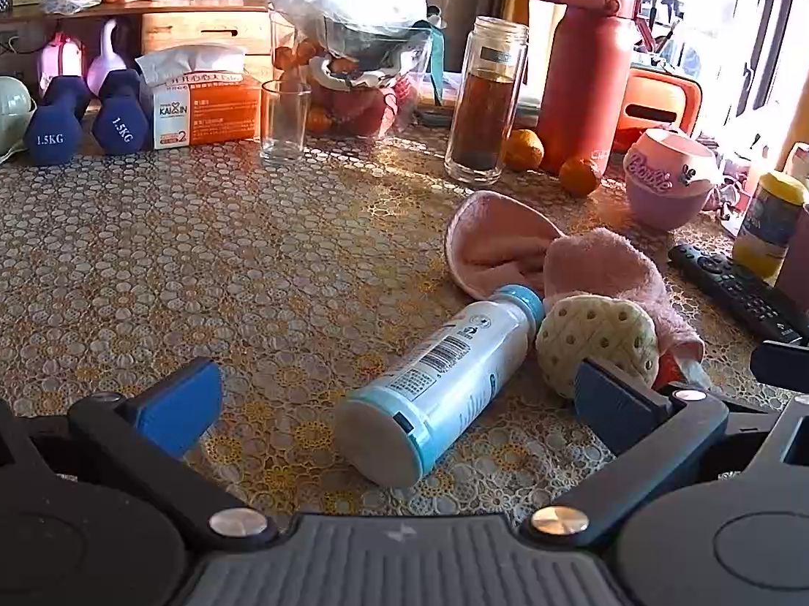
Q: Assuming x increases rightward, does the yellow holed sponge ball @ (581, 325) have a smaller x-coordinate than the image's centre pixel?
A: No
Q: To line the bottle @ (395, 425) up vertically with the yellow holed sponge ball in the picture, must the bottle @ (395, 425) slide to the right?
A: Yes
Q: Switching sharp focus from the blue cap @ (524, 296) to the bottle @ (395, 425), should the focus distance move nearer or farther?
A: Nearer
Q: Would shifting the bottle @ (395, 425) a little to the left in the picture bring it closer to the blue cap @ (524, 296) there?
A: No
Q: Assuming the blue cap @ (524, 296) and the bottle @ (395, 425) were identical in real size, which would cover more pixels, the blue cap @ (524, 296) or the bottle @ (395, 425)?
A: The bottle
